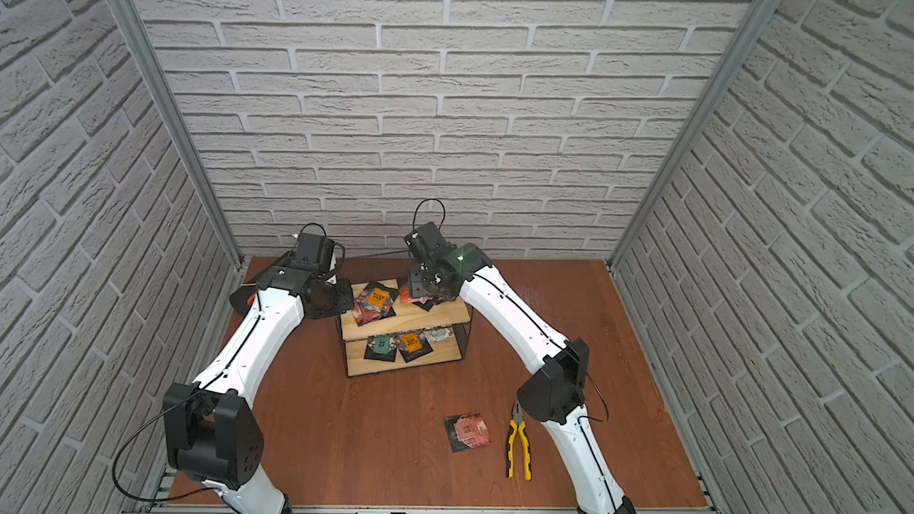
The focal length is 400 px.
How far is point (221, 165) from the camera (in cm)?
101.9
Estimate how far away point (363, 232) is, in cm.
119.3
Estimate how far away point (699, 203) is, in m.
0.914
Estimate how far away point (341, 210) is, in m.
1.130
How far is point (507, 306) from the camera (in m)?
0.622
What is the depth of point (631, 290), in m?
1.200
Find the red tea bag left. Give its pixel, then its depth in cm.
(362, 315), 88.3 cm
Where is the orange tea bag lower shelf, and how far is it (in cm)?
(412, 346), 100.5 cm
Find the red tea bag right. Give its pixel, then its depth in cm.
(467, 430), 88.4 cm
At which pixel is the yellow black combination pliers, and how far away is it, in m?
(517, 424), 0.890 m
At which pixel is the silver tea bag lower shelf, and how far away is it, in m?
(433, 335), 1.029 m
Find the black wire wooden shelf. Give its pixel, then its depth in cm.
(386, 327), 87.8 cm
